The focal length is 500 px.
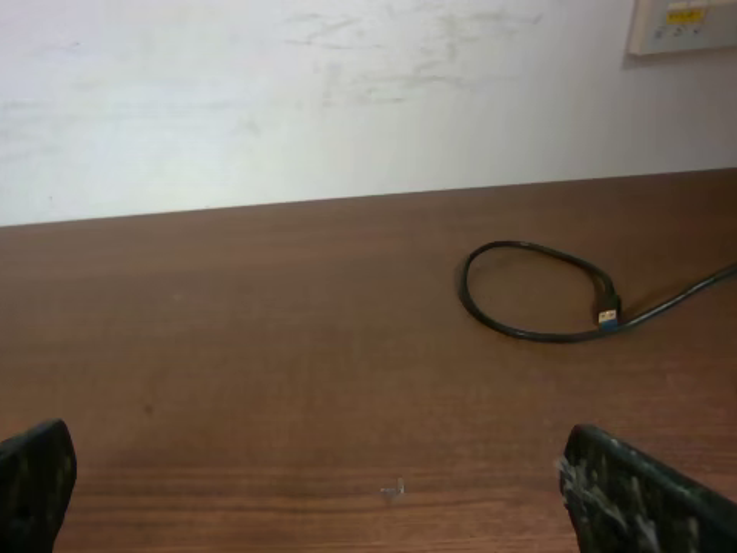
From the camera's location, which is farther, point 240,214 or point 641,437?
point 240,214

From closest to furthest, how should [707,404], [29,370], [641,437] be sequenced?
1. [641,437]
2. [707,404]
3. [29,370]

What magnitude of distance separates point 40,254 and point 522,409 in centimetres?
51.9

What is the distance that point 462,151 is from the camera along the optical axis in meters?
0.605

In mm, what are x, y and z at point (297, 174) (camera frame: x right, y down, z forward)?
(-88, -124, 599)

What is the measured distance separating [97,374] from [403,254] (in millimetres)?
291

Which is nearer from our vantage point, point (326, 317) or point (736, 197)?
point (326, 317)

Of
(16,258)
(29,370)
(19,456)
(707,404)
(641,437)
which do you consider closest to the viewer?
(19,456)

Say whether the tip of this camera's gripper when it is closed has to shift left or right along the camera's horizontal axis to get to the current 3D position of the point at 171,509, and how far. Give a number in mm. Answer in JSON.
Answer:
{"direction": "left", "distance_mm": 98}

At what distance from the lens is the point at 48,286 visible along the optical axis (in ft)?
1.532

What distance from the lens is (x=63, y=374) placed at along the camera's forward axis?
0.357 meters

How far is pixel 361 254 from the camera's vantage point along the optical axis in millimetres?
499

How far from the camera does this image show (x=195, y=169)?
585mm

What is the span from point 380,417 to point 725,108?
0.567 metres

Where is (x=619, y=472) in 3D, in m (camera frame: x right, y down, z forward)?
(0.039, 0.031, 0.082)

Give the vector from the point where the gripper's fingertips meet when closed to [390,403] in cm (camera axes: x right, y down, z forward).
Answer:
(2.4, 4.8, 23.4)

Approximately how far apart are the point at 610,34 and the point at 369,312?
409 mm

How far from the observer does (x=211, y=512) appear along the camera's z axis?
0.861ft

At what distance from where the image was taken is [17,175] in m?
0.566

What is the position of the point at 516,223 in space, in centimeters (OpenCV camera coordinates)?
(15.4, -5.6, 54.2)

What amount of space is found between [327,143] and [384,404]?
35.6cm

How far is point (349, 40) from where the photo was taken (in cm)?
53.0

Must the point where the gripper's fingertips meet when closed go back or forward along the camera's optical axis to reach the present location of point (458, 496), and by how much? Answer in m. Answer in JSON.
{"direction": "forward", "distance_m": 0.176}

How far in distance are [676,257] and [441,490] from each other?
336 mm

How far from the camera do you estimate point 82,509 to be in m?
0.263

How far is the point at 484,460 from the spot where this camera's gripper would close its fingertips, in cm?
22.1
